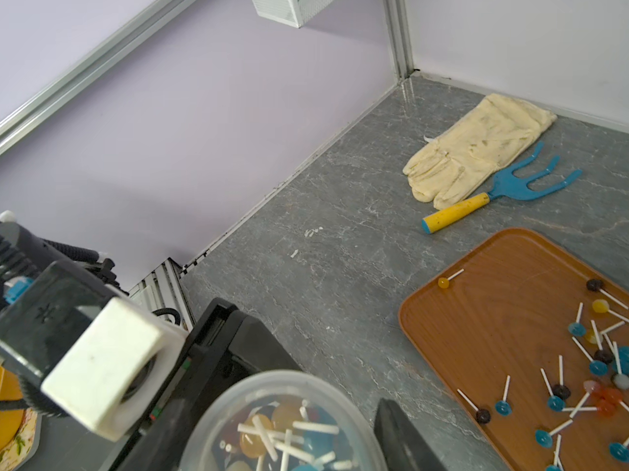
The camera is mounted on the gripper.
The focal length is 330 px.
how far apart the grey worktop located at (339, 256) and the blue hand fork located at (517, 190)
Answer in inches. approx. 11.2 in
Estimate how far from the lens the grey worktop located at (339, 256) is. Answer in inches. approx. 22.9 in
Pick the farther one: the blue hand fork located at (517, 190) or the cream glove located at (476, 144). the cream glove
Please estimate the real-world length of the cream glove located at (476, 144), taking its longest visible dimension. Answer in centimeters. approx. 25.0 cm
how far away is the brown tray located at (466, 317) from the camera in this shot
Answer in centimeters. approx. 43.7 cm
